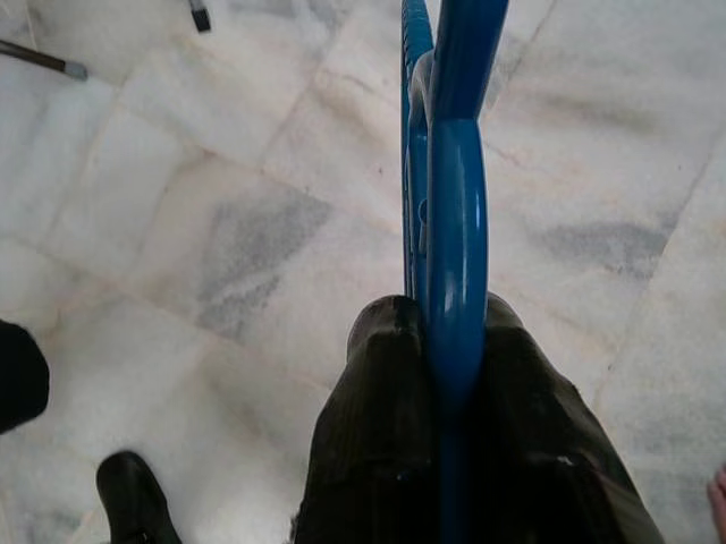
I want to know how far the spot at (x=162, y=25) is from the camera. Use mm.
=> I'd estimate 746 mm.
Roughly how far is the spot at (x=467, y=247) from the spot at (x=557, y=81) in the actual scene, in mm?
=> Looks like 762 mm.
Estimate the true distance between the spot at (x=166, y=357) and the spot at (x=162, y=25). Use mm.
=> I get 540 mm.
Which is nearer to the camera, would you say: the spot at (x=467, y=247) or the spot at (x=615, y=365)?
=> That would be the spot at (x=467, y=247).
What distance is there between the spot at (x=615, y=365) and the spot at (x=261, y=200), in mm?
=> Just about 565 mm.
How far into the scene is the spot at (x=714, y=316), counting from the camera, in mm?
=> Its depth is about 652 mm.
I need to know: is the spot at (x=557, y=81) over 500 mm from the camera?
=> yes
